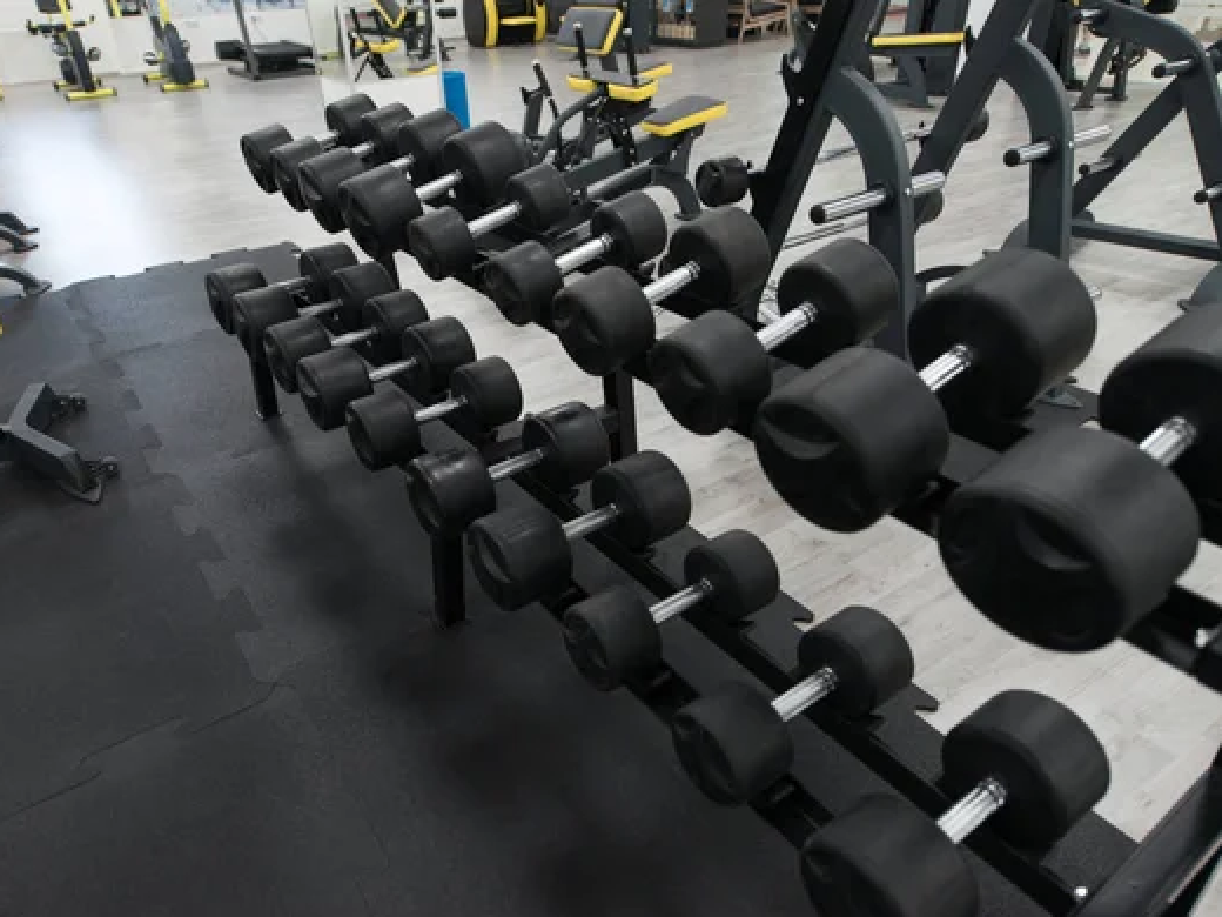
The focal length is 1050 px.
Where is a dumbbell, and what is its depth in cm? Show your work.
Location: (903, 410)
Edges: (776, 490), (1079, 280)
Size in the image = sqrt((1079 - 776)**2 + (490 - 280)**2) = 369 px
True size ~ 30.8 cm
Distance = focal length * true size / size in the image = 1050 * 30.8 / 369 = 87.6 cm
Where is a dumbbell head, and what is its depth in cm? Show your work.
Location: (1070, 537)
Edges: (941, 556), (1199, 518)
Size in the image = sqrt((1199 - 941)**2 + (556 - 518)**2) = 261 px
True size ~ 19.1 cm
Distance = focal length * true size / size in the image = 1050 * 19.1 / 261 = 76.8 cm
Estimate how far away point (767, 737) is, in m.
1.029
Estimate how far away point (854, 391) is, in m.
0.856
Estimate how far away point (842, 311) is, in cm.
102.3
